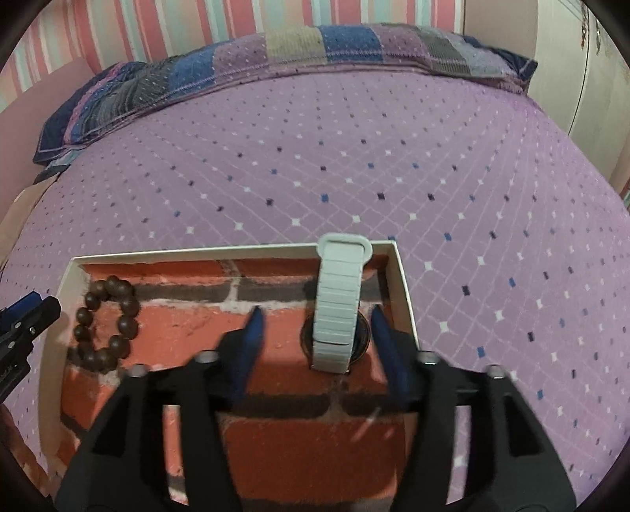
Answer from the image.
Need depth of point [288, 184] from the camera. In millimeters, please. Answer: Maybe 244mm.
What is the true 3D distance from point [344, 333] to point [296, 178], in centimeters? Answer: roughly 18cm
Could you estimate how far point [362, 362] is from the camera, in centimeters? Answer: Depth: 14cm.
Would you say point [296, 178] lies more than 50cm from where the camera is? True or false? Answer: false
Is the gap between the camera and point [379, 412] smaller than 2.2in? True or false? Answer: false
